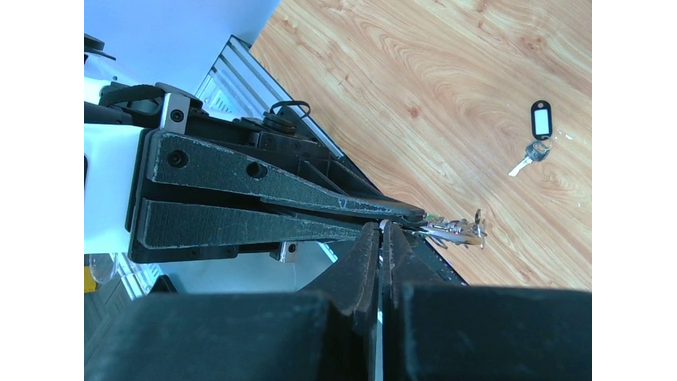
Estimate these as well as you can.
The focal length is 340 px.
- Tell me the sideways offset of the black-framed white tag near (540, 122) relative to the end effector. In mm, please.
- 195 mm to the right
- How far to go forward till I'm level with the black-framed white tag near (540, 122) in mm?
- about 237 mm
